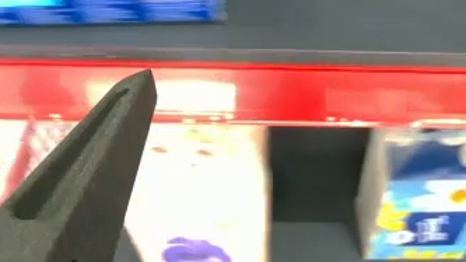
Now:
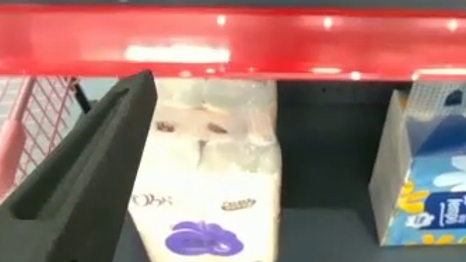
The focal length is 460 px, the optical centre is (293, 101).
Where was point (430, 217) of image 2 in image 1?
[410, 235]
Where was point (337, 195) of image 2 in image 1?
[326, 210]
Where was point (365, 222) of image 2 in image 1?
[352, 236]
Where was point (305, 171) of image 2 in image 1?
[297, 186]
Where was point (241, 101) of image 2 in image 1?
[230, 127]
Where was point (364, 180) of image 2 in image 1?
[353, 195]
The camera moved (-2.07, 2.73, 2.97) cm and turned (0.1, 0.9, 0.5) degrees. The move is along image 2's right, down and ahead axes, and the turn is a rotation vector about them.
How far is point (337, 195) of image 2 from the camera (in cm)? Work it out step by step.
Match in image 1: (326, 210)
Lens distortion: small
Corrected for the turn = (326, 210) rotated by (-0.1, -0.9, -0.5) degrees = (320, 210)
Shift in x = 320 - 337 = -17 px
Pixels from centre = 320 - 293 = 27 px
Depth = (focal length * move right - pixels from centre * move ahead) / shift = (460 * (-2.07) - 27 * 2.97) / (-17) = (-952.2 - 80.19) / (-17) = -1032.39 / (-17) = 60.7 cm
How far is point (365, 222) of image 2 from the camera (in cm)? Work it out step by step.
Match in image 1: (352, 236)
Lens distortion: small
Corrected for the turn = (352, 236) rotated by (-0.1, -0.9, -0.5) degrees = (346, 236)
Shift in x = 346 - 365 = -19 px
Pixels from centre = 346 - 293 = 53 px
Depth = (focal length * move right - pixels from centre * move ahead) / shift = (460 * (-2.07) - 53 * 2.97) / (-19) = (-952.2 - 157.41) / (-19) = -1109.61 / (-19) = 58.4 cm
